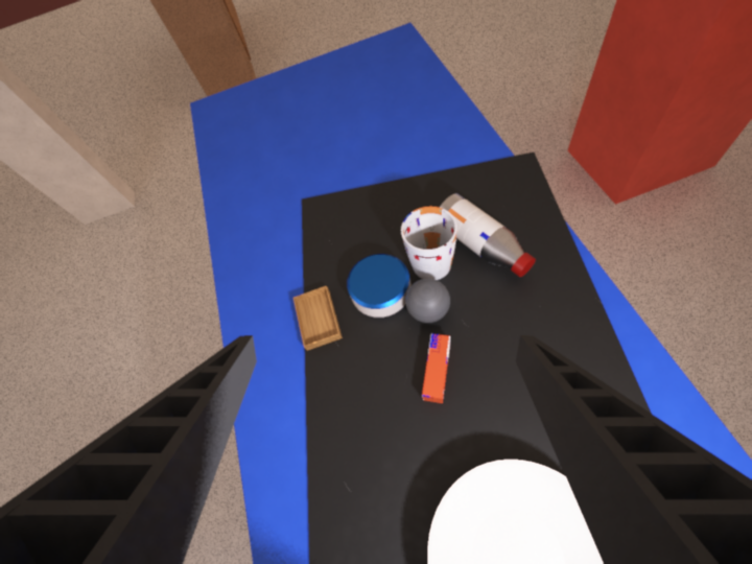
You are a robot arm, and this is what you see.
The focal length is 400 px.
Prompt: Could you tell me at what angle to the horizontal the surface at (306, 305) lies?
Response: 1 degree

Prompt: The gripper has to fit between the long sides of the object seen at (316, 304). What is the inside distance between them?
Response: 0.047m

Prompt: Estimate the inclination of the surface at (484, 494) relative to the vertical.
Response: 55 degrees

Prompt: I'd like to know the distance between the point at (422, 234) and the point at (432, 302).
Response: 0.115m

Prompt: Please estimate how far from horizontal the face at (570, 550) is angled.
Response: 27 degrees

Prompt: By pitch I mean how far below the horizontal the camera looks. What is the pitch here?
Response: 59 degrees

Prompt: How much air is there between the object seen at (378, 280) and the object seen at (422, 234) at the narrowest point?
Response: 0.009m

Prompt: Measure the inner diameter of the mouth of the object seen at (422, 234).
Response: 0.065m

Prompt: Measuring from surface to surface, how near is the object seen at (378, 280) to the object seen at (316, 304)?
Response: 0.029m

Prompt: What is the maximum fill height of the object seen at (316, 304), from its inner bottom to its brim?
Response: 0.012m

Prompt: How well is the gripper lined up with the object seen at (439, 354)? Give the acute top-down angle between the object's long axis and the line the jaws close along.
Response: 78 degrees

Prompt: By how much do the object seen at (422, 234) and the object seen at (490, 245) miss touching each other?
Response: 0.017m

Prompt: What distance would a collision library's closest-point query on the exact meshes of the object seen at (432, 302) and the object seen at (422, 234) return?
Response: 0.014m

